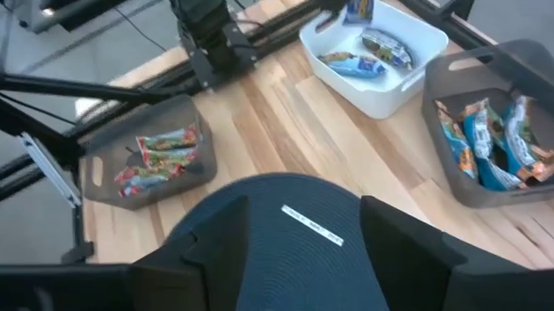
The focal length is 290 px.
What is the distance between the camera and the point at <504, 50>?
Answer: 37.2 cm
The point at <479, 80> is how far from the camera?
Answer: 42.0 cm
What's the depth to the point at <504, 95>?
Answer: 41.7 cm
